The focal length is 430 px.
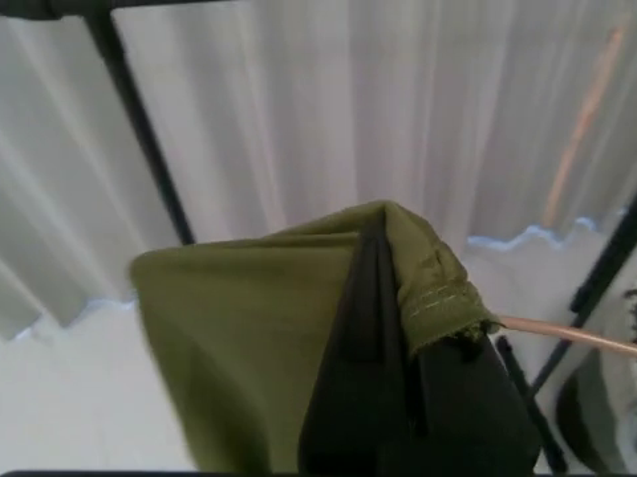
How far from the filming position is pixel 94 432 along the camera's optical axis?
122.0 cm

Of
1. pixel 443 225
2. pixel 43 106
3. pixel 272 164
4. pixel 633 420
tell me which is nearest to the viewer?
pixel 633 420

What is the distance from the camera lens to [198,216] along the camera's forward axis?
133.4 cm

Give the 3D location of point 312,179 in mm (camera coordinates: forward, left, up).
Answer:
(1312, 15, 178)

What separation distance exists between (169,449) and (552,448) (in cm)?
101.9

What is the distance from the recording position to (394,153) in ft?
4.19

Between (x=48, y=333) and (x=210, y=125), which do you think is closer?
(x=210, y=125)

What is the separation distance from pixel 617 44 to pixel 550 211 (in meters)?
0.63

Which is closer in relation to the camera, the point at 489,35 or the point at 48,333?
the point at 489,35

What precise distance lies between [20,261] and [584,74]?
5.560ft

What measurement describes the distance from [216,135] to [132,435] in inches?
33.35

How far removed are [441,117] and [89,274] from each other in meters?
1.18

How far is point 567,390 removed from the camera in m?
1.12

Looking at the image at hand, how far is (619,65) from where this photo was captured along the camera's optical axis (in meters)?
1.16

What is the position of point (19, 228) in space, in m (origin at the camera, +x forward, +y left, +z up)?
(1.217, 0.804, 0.026)

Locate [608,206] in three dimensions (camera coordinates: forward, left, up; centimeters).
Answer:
(159.4, -114.5, 12.8)

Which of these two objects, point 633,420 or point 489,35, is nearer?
point 633,420

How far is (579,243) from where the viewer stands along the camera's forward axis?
62.25 inches

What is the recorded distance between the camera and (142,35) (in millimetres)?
971

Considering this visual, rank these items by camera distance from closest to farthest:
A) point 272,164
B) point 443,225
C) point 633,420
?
point 633,420 → point 272,164 → point 443,225

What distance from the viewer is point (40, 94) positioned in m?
0.99

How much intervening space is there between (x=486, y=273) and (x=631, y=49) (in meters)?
0.81

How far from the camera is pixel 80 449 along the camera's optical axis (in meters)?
1.19
